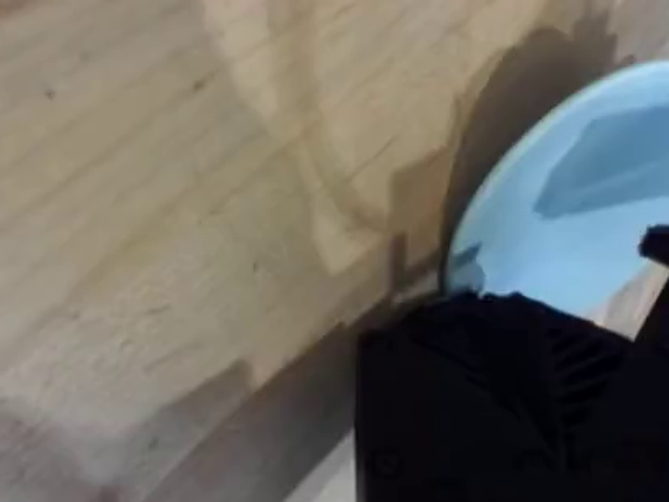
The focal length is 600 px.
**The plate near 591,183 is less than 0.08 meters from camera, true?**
nope

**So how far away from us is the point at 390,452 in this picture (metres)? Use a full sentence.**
The camera's distance to the point at 390,452 comes out to 0.126 meters.

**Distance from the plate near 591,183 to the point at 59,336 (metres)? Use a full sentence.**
The distance from the point at 59,336 to the plate near 591,183 is 0.161 meters.

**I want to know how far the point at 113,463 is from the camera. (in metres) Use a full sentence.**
The distance from the camera to the point at 113,463 is 0.110 meters.

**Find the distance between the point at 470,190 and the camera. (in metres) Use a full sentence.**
Along the camera's viewing axis, the point at 470,190 is 0.174 meters out.

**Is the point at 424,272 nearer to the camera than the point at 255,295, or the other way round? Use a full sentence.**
Depth-wise, of the point at 255,295 and the point at 424,272, the nearer is the point at 255,295.

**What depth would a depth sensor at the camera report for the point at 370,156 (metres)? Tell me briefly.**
The depth of the point at 370,156 is 0.144 meters.

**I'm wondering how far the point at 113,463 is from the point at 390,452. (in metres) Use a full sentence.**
The point at 390,452 and the point at 113,463 are 0.055 meters apart.

